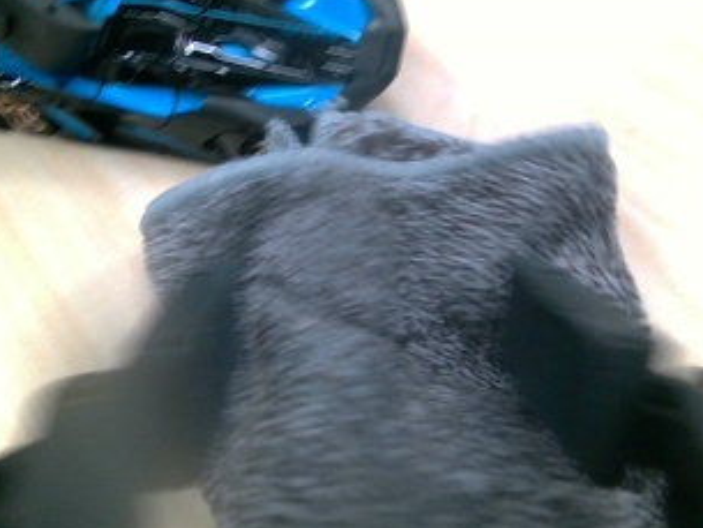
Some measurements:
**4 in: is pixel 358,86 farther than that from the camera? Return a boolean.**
true

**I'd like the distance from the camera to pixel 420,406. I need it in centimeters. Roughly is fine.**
11 cm from the camera.

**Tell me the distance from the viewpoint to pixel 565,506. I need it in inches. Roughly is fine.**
Around 4 in.

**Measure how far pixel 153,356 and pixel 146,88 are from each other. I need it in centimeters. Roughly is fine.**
Around 11 cm.

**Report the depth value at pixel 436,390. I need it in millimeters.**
Somewhere near 115 mm.

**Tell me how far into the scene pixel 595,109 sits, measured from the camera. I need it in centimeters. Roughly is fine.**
The camera is 19 cm from pixel 595,109.

